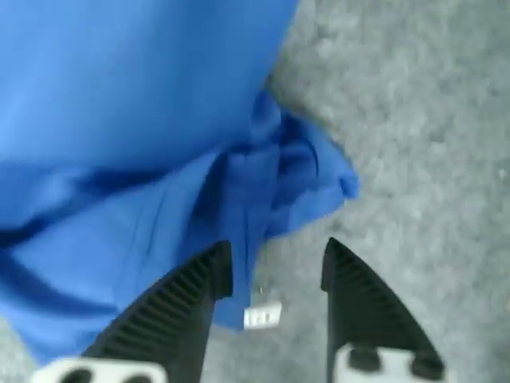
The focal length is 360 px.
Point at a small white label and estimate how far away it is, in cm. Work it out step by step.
Location: (259, 317)
Edges: (243, 319), (280, 314)
Apparent span = sqrt((280 - 243)**2 + (319 - 314)**2) = 37 px
Physical span ~ 2.0 cm
Distance from the camera = focal length * physical span / apparent span = 360 * 2.0 / 37 = 19.5 cm
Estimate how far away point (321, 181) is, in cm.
17.4
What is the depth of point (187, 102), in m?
0.168
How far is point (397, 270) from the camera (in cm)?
18.6
